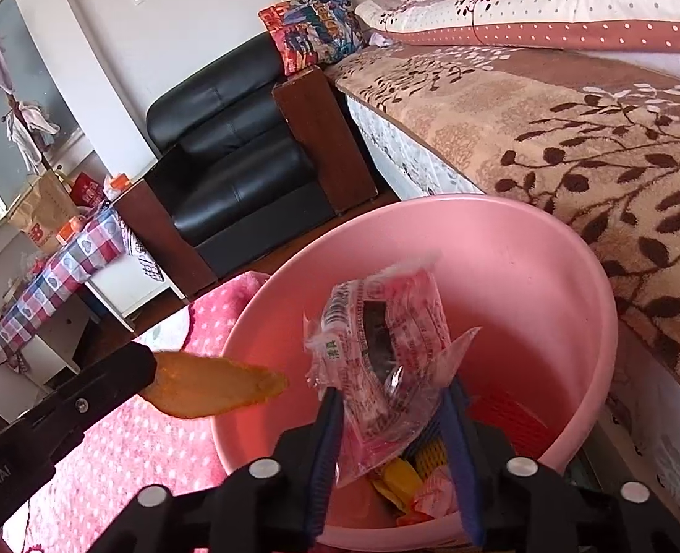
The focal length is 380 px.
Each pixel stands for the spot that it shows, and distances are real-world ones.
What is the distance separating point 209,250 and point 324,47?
0.96 metres

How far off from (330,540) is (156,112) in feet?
6.43

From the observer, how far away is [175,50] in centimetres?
155.6

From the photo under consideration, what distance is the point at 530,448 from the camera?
28.8 centimetres

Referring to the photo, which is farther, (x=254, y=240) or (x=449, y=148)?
(x=254, y=240)

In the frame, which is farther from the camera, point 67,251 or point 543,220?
point 67,251

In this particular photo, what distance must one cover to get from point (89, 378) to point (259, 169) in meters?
1.26

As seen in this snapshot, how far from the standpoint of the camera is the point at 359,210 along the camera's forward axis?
4.563 feet

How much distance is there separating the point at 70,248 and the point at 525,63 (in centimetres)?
167.1

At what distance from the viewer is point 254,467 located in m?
0.08

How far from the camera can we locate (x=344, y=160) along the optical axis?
1.31m

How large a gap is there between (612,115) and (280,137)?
4.109 ft

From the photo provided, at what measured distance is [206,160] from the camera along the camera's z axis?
1617mm

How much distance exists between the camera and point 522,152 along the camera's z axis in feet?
0.99

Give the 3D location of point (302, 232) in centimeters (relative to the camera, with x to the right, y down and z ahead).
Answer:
(-14.2, -16.6, 143.0)

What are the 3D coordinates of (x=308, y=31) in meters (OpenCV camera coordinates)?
(-0.171, -1.042, 1.385)

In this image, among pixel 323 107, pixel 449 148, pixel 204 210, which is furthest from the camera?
pixel 204 210

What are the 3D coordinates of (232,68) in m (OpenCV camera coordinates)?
(-0.520, -0.949, 1.515)

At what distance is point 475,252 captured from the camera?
0.833ft

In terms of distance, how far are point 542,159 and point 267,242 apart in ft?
4.04

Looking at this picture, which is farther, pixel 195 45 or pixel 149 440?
pixel 195 45

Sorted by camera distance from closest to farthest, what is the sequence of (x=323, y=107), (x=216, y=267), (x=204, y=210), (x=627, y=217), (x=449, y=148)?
1. (x=627, y=217)
2. (x=449, y=148)
3. (x=323, y=107)
4. (x=204, y=210)
5. (x=216, y=267)

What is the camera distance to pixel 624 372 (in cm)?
21.4
